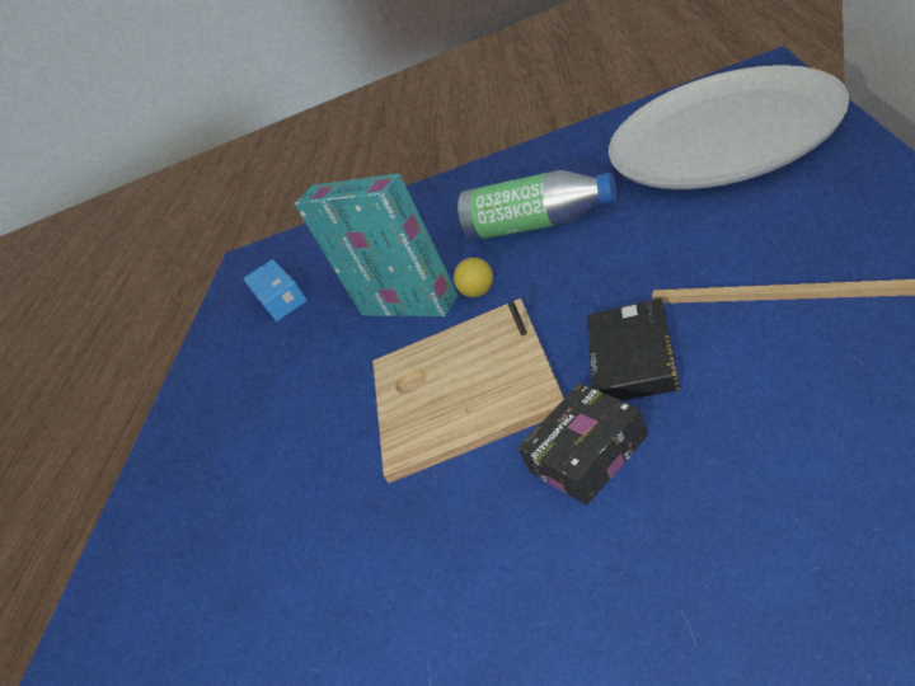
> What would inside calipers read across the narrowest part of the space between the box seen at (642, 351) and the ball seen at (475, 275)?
13 cm
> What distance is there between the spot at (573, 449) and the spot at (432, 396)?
16 cm
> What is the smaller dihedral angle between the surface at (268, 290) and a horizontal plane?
1°
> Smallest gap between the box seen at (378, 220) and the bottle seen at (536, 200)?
8 cm
